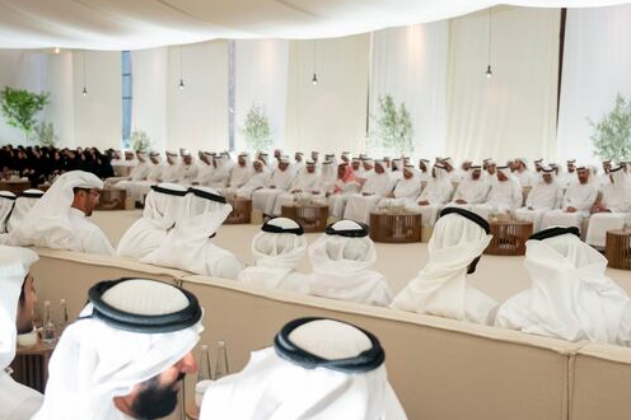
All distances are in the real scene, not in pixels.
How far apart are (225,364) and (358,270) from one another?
1.18 metres

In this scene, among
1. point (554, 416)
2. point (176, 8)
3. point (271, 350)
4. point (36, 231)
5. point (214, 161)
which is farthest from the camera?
point (214, 161)

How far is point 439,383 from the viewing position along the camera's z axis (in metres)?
2.71

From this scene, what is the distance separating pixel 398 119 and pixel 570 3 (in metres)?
5.38

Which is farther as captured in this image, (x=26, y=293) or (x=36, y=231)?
(x=36, y=231)

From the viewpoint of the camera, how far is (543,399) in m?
2.43

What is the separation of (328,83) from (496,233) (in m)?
7.88

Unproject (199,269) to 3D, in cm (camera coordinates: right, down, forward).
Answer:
(-68, 35, 444)

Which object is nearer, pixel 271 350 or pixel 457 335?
pixel 271 350

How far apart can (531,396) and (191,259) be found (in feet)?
8.30

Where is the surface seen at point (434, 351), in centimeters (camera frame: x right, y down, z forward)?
(44, 52, 272)

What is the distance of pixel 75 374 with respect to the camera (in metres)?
1.65

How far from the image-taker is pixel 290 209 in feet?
37.2

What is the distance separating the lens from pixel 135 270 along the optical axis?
389cm

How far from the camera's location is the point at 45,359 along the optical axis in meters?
3.61

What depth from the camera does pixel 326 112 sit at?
16.2 metres

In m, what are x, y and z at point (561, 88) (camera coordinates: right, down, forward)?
(4.33, -2.14, 12.80)

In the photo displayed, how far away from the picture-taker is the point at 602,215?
9.15m

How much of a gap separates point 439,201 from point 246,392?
33.2ft

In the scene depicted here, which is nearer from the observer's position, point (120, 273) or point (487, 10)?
point (120, 273)

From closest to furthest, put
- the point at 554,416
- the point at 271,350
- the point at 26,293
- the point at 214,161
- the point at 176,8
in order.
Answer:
the point at 271,350 → the point at 554,416 → the point at 26,293 → the point at 176,8 → the point at 214,161

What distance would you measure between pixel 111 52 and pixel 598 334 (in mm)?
19818

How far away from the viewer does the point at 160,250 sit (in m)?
4.61
